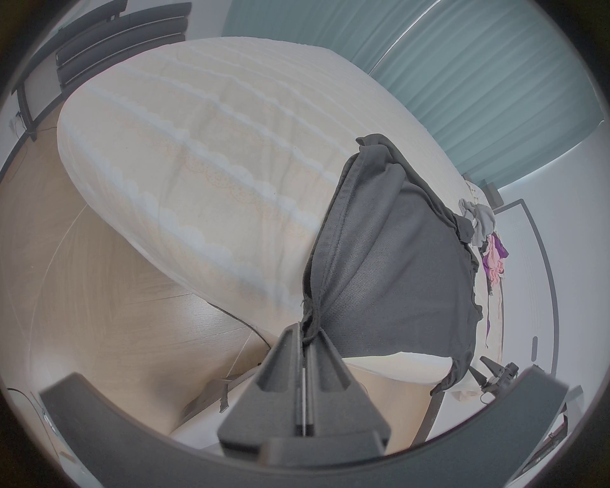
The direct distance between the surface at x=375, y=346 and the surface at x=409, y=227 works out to 7.3 in.
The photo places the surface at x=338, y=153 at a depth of 8.8 in.
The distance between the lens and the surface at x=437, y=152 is 26.5 in.
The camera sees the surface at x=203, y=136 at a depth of 5.5 in.
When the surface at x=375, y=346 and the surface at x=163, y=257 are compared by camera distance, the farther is the surface at x=375, y=346.
